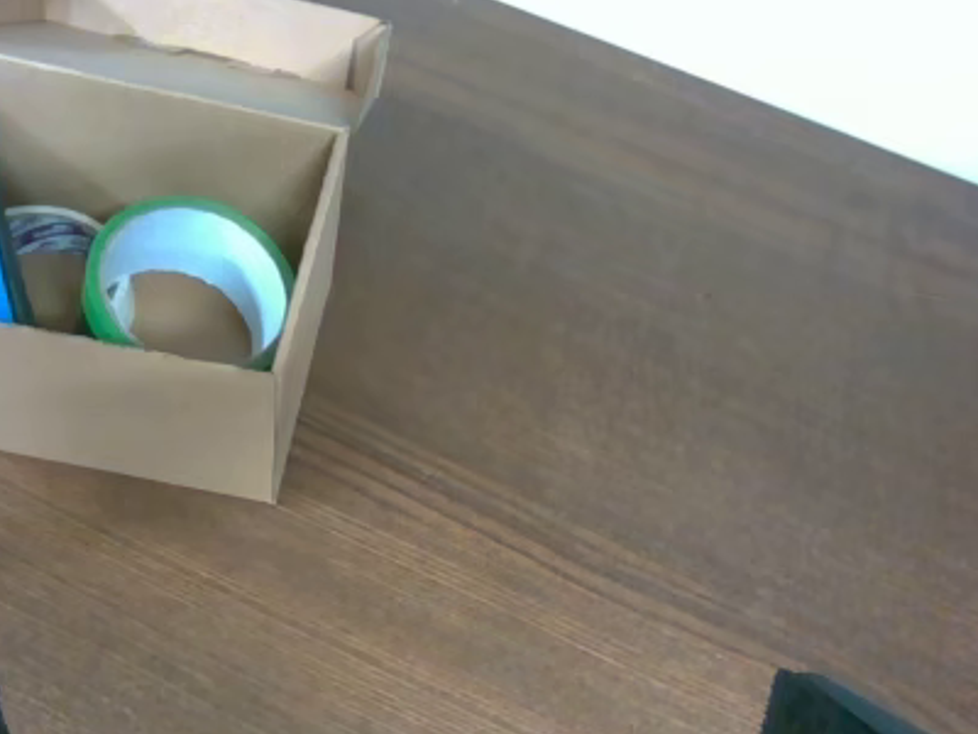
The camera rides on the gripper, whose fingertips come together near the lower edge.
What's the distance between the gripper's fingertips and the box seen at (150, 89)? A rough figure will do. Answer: 13 inches
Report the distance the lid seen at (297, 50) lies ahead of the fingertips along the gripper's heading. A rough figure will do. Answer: 17 inches
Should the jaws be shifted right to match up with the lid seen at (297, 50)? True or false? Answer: False
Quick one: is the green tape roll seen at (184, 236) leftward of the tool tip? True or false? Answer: True
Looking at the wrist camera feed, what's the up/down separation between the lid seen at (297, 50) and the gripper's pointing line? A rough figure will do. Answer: Up by 3 inches
